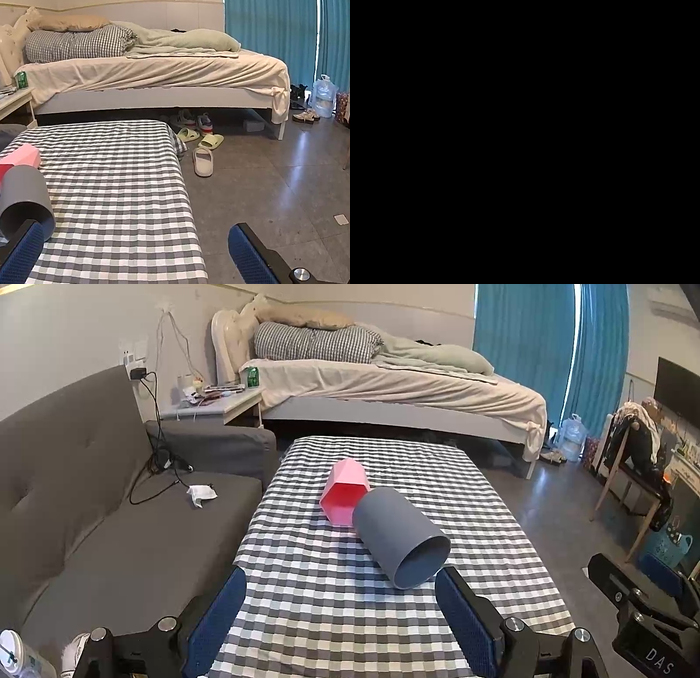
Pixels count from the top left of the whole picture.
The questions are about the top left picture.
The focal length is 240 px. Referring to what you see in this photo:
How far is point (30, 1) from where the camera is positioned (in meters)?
1.739

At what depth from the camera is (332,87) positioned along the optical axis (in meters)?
2.239

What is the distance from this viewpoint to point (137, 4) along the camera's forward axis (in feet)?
8.422

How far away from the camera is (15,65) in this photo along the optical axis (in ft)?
4.656

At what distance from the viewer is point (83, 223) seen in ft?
0.920

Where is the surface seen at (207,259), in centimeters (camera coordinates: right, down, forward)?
(13.8, 44.0, 82.2)

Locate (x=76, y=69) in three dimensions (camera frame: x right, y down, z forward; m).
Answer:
(-0.647, -0.501, 1.451)

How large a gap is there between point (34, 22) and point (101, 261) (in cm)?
221.0

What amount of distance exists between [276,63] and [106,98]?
1.221m

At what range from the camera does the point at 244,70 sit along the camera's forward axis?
1.521 m

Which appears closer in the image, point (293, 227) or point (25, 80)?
point (293, 227)

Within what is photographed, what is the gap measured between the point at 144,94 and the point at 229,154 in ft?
2.251

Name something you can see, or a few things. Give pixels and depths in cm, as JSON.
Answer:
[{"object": "bed", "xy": [157, 70], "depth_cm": 150.1}, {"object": "grey cup", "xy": [24, 202], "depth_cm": 21.2}]

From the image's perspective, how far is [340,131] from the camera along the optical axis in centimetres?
209.5

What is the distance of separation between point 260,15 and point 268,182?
2.556 m

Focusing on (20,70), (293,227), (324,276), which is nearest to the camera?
(324,276)

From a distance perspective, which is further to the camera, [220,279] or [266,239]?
[266,239]

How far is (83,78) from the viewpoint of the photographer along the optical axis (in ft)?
4.843
